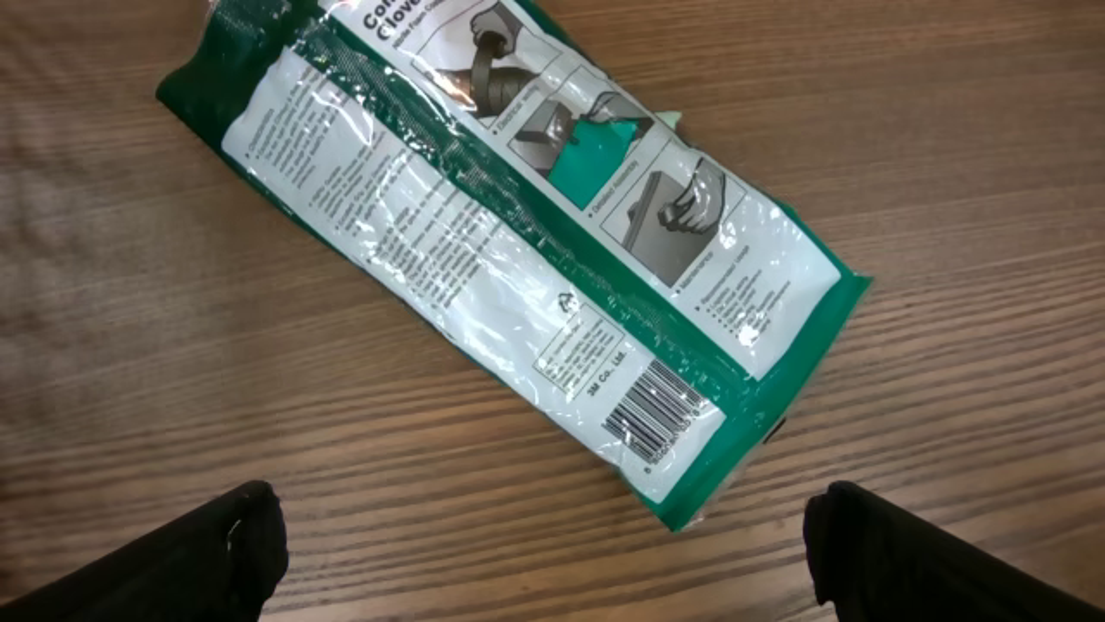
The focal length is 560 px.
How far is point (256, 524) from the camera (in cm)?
8.8
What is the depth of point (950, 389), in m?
0.29
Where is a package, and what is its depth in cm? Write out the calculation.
Location: (639, 291)
Edge pixels: (418, 310), (609, 78)
Size in the image = √((609 - 418)² + (310 - 78)²) = 301 px
Real size ≈ 12.1 cm
Distance = focal length × real size / size in the image = 560 × 12.1 / 301 = 22.5 cm
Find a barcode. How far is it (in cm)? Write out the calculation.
Location: (653, 415)
Edge pixels: (627, 447), (681, 380)
Size in the image = √((681 - 627)² + (447 - 380)²) = 86 px
Real size ≈ 3.6 cm
Distance = focal length × real size / size in the image = 560 × 3.6 / 86 = 23.4 cm
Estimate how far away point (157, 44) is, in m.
0.24
